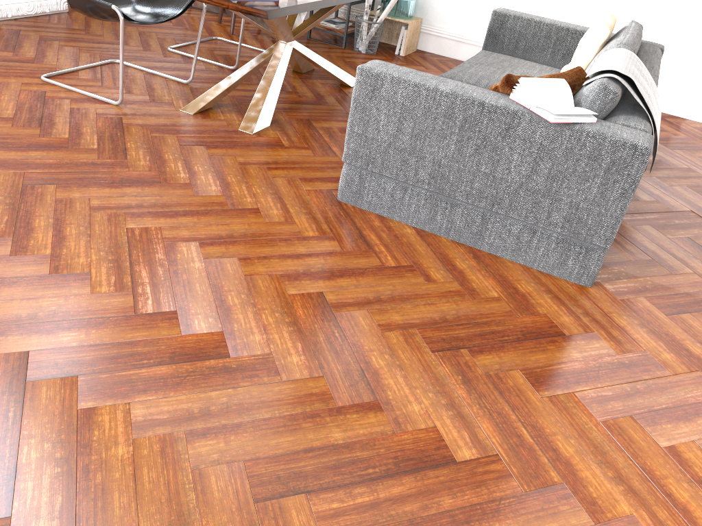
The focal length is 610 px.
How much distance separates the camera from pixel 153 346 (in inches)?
75.1

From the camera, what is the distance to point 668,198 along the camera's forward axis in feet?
11.9

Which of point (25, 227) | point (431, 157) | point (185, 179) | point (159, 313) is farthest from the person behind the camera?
point (185, 179)

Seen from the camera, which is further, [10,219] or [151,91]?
[151,91]

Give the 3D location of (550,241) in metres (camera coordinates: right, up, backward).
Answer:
(0.85, 0.15, -2.59)

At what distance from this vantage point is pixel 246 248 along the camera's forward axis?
2.47 m

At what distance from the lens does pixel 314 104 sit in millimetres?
4102

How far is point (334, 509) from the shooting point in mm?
1516

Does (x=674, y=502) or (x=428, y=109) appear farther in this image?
(x=428, y=109)

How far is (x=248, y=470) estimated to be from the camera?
5.17ft

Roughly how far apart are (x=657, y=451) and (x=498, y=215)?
3.82ft

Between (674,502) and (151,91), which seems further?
(151,91)

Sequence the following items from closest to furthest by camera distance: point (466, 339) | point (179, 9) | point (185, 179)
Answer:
1. point (466, 339)
2. point (185, 179)
3. point (179, 9)

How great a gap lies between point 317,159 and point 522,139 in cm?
124

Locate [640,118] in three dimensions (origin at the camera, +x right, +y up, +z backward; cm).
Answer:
(121, 66, -255)

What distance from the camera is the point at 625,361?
7.24 ft

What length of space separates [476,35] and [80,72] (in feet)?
11.6

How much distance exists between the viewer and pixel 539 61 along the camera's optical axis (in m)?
4.55

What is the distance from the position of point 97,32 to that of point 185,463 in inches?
170

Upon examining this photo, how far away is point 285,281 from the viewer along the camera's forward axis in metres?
2.31

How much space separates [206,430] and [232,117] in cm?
246

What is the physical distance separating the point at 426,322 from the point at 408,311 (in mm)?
83

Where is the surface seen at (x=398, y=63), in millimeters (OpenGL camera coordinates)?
(422, 1887, -5382)
